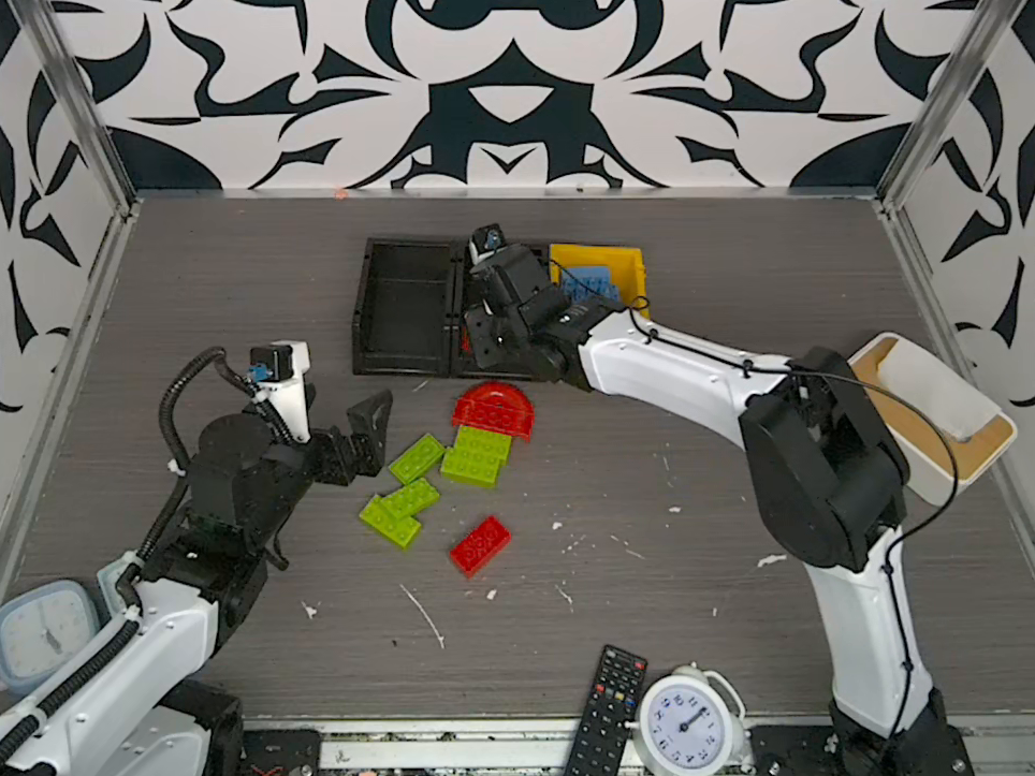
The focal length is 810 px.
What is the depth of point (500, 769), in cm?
77.1
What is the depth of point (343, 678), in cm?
81.4
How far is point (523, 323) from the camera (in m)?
0.765
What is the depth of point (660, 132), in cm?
121.1
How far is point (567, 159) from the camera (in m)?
1.253
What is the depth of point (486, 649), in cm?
83.1
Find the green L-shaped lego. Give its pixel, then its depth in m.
(396, 514), 0.892 m
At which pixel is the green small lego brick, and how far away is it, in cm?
(421, 455), 96.1 cm
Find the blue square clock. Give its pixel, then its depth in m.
(34, 629), 0.809 m
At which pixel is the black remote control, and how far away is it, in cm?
(614, 690), 79.2 cm
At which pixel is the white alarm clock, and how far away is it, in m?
(689, 728), 0.759 m
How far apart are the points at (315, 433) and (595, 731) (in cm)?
38.6
